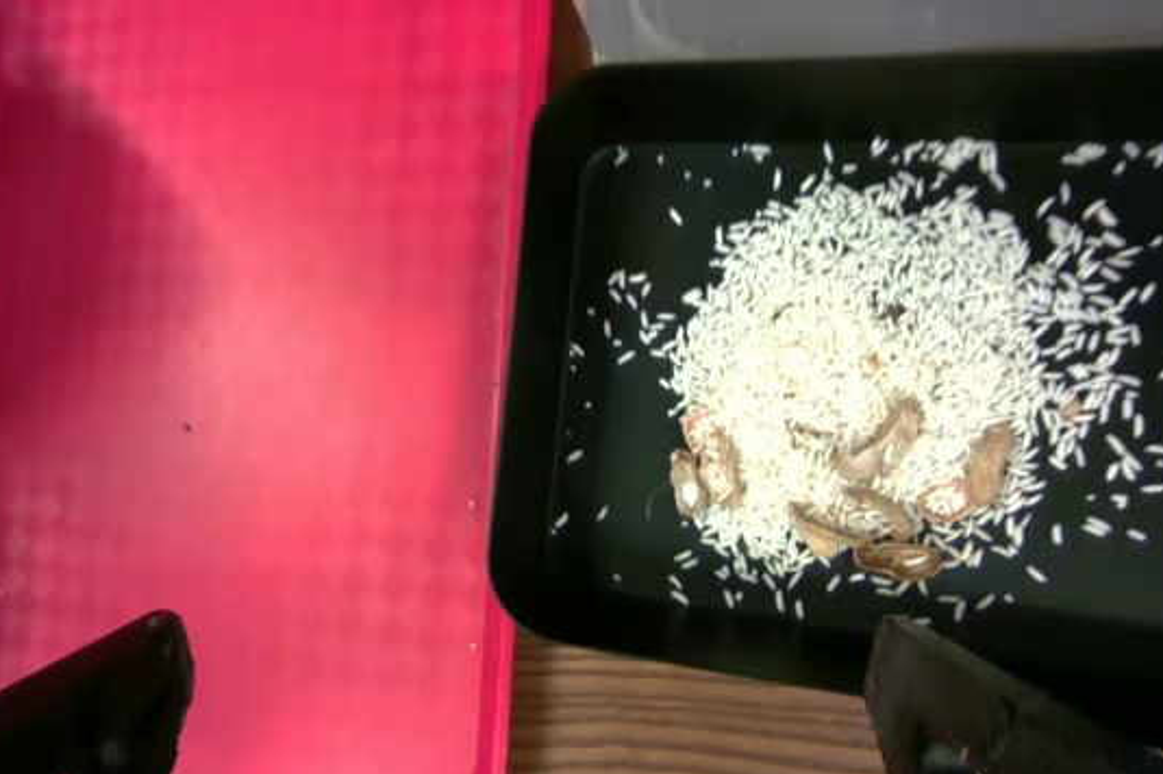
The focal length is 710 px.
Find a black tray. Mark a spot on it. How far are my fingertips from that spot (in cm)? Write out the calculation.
Where the fingertips would meet: pixel (526, 648), depth ≈ 9.5 cm
Black tray: pixel (1111, 633), depth ≈ 21.5 cm
Forward = object depth − fingertip depth = 21.5 − 9.5 = 12.0 cm
Right of the fingertips ≈ 18.0 cm
Down from the fingertips ≈ 4.1 cm
Total distance = √(forward² + right² + down²) = √(12.0² + 18.0² + 4.1²) = 22.0 cm
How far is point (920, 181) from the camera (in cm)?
23.7
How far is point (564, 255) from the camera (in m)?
0.261
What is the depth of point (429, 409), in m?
0.278
